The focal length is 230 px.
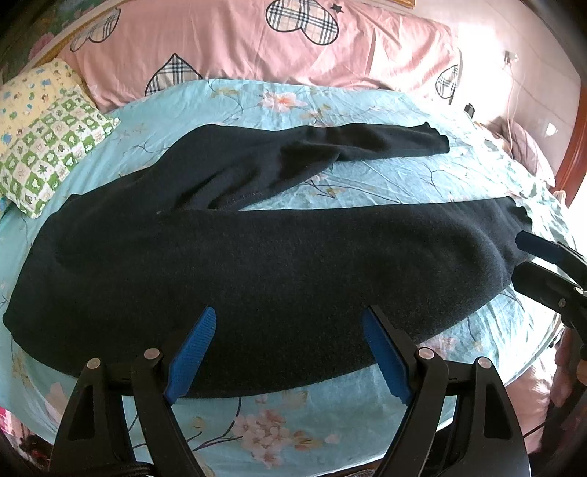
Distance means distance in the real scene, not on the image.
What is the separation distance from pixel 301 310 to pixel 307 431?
0.275ft

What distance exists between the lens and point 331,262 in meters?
0.171

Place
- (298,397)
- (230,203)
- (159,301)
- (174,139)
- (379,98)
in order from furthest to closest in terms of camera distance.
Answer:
(379,98)
(174,139)
(230,203)
(159,301)
(298,397)

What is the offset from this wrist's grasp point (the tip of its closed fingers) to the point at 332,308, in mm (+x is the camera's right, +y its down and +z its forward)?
(30, 7, 20)

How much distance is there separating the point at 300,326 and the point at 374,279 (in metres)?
0.065

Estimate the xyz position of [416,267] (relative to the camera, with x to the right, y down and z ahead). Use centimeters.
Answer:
(10.3, 1.6, 16.2)

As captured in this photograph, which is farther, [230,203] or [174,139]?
[174,139]

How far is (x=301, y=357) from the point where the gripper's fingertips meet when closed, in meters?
0.037

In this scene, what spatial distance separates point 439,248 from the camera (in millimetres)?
169

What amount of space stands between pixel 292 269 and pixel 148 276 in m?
0.118

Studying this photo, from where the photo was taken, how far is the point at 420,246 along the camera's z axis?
173 millimetres

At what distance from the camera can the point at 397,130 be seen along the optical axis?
31.1 cm

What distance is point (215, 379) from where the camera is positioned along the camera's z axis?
0.125m

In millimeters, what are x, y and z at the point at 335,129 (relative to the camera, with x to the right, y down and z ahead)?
(78, -196, 335)

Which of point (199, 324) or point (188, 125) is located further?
point (188, 125)

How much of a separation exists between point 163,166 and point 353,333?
24.1cm

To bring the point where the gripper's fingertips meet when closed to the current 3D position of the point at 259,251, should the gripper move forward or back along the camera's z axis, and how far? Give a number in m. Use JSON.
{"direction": "forward", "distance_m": 0.049}

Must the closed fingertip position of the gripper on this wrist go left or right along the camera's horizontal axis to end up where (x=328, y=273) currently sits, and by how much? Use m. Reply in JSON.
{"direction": "right", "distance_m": 0.030}

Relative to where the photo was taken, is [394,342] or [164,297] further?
[164,297]

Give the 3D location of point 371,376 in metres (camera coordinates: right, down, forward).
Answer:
(0.057, 0.089, 0.130)

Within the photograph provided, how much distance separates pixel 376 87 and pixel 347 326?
0.702 m

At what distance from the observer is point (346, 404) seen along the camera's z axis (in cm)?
11.9

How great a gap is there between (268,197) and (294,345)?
16.4 centimetres

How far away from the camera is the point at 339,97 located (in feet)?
1.511

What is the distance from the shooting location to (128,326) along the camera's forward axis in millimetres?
133

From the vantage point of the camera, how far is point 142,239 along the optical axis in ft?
0.593

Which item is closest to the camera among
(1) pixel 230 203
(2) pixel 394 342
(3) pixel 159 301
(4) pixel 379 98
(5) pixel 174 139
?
(2) pixel 394 342
